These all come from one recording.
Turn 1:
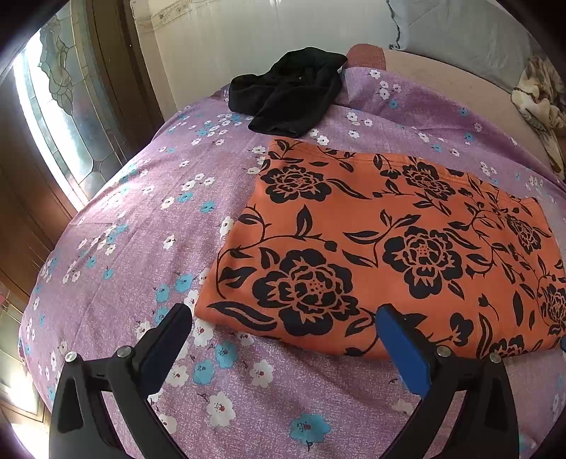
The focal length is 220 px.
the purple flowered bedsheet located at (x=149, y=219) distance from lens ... 263 mm.
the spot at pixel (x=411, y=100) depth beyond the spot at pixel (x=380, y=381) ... 213 mm.
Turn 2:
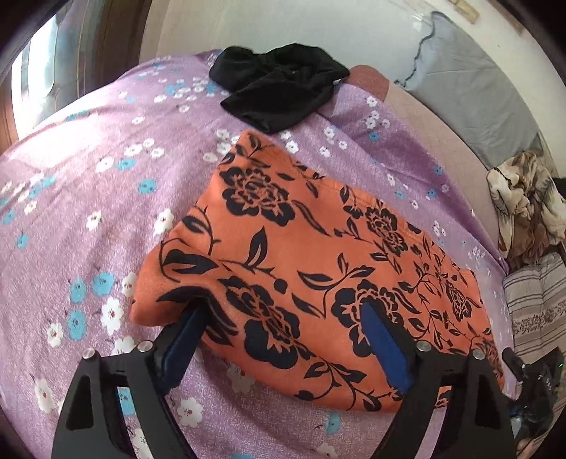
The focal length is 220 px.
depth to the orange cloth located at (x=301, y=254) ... 179 mm.
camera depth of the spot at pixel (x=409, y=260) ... 247 mm.
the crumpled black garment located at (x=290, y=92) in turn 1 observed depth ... 364 mm.
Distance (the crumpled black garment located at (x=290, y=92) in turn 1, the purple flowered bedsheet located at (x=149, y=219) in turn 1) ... 357 mm.
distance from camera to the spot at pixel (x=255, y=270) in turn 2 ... 154 mm.
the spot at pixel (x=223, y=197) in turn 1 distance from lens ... 264 mm.
